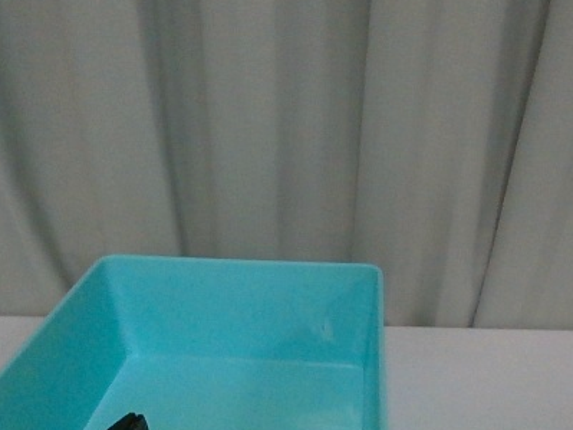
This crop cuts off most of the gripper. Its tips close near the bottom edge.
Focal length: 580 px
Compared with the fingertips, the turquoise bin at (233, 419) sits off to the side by 78 millimeters left.
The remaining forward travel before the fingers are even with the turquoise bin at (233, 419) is 275 millimeters.
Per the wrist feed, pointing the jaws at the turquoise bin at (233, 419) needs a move down.
